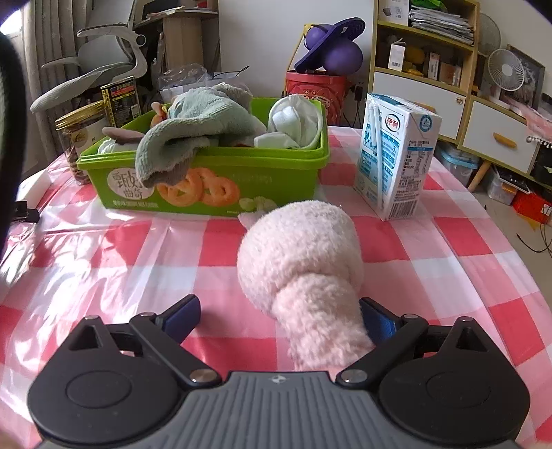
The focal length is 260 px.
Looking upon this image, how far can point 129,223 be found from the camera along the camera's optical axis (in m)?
0.219

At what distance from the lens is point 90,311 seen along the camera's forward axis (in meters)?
0.145

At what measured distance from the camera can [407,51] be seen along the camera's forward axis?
2.319ft

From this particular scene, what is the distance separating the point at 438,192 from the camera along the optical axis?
0.268 m

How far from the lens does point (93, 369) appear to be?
1.87 inches

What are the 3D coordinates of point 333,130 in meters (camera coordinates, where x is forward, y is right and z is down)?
(0.413, 0.096, -0.191)

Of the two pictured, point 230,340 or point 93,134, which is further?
point 93,134

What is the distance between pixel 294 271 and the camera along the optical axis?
0.103 meters

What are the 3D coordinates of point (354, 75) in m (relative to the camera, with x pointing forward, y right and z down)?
(0.922, 0.331, -0.717)

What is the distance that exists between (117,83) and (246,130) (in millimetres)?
224

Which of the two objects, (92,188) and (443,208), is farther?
(92,188)

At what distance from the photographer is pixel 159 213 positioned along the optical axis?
0.229 m

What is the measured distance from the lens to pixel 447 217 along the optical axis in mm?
232

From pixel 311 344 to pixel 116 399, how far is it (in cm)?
6.6

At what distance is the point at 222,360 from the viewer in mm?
128

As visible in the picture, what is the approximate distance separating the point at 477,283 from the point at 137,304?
0.262 m

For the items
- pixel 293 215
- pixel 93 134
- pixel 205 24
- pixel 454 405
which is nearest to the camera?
pixel 454 405

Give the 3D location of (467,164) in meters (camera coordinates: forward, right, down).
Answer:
(0.826, 0.791, -0.317)

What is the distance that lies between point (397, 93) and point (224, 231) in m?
0.891

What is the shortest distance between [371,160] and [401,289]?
123 millimetres

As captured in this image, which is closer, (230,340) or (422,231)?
(230,340)

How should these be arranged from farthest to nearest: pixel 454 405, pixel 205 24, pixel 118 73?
pixel 205 24 > pixel 118 73 > pixel 454 405

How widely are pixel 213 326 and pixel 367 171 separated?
0.194 metres
